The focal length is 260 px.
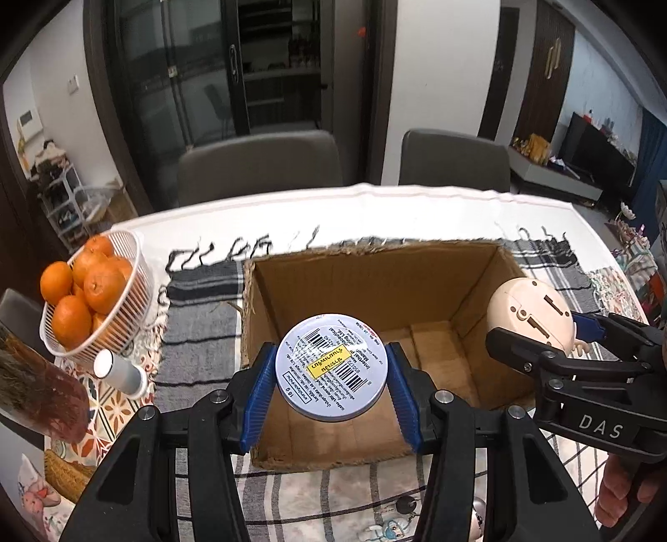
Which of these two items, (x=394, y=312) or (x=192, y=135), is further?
(x=192, y=135)

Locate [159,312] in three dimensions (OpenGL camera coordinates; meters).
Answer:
(-0.261, -0.044, -0.326)

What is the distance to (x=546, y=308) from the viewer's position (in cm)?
11.7

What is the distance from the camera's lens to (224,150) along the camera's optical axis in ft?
1.496

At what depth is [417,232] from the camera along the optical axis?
433mm

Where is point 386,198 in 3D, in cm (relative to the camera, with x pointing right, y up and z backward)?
(11.5, 17.4, -49.7)

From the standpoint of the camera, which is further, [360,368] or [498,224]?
[498,224]

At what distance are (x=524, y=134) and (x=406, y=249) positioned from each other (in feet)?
9.568

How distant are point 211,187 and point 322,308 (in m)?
0.423

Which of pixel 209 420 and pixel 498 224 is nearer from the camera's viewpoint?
pixel 209 420

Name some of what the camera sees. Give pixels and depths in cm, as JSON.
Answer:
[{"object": "flat round tin", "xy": [331, 370], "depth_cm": 10.1}, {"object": "open cardboard box", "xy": [399, 306], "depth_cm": 26.2}]

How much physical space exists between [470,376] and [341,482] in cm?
19.3

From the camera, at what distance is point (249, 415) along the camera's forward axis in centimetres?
7.1

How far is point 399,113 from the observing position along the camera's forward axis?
1075 millimetres

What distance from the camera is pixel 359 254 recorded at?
19.3 cm

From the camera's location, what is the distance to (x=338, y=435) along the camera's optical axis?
0.233 meters

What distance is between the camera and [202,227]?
44.5 cm

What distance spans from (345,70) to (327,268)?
55.83 inches
